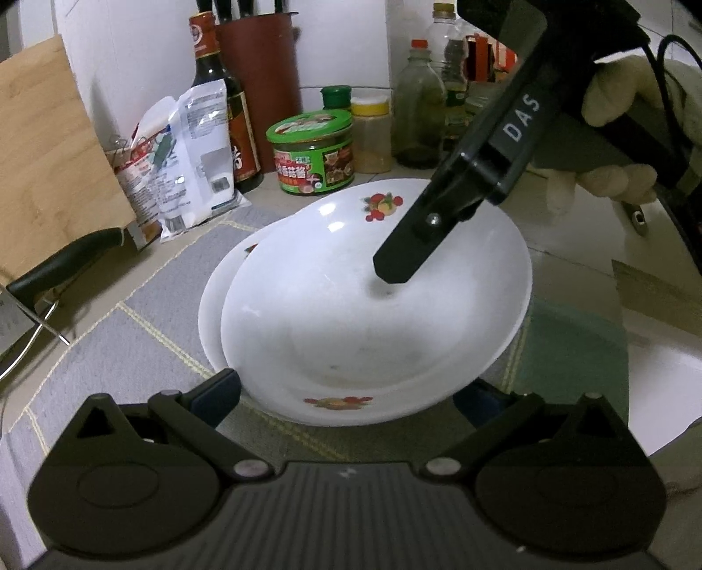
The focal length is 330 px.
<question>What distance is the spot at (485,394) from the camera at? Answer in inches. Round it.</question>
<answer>roughly 4in</answer>
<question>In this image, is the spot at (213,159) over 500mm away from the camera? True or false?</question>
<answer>false</answer>
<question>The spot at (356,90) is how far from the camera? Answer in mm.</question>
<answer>roughly 393mm</answer>
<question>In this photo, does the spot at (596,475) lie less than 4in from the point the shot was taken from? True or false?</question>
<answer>true</answer>
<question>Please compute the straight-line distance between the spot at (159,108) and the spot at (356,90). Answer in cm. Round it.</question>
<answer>roughly 27cm</answer>
